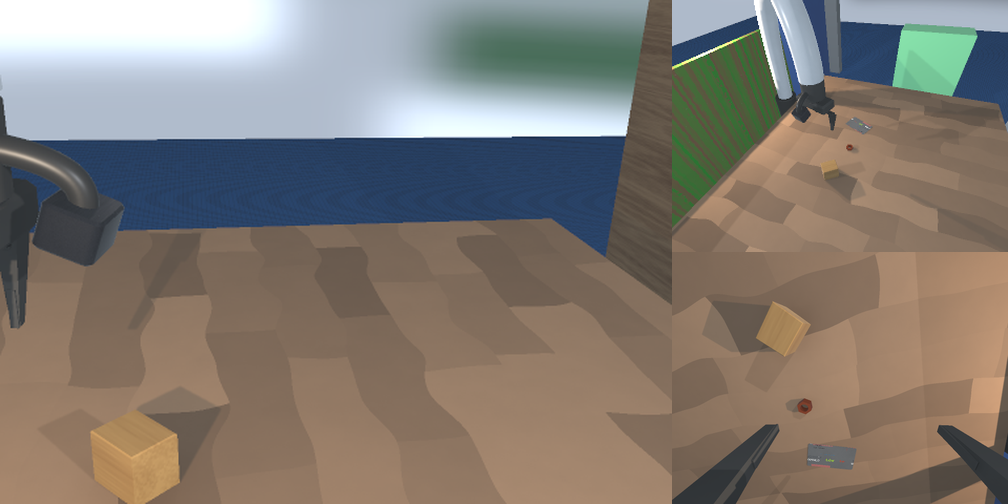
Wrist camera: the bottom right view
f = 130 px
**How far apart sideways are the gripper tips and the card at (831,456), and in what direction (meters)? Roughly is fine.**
0.03 meters left, roughly.

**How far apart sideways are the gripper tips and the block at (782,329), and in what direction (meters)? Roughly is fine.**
0.07 meters left, roughly.

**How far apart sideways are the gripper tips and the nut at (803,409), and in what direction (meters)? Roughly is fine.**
0.07 meters left, roughly.

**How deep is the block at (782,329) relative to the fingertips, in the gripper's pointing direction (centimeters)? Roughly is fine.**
Something like 8 centimeters.

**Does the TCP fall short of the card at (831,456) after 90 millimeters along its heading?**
yes

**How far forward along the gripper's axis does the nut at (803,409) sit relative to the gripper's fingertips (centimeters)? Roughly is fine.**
Looks like 12 centimeters.

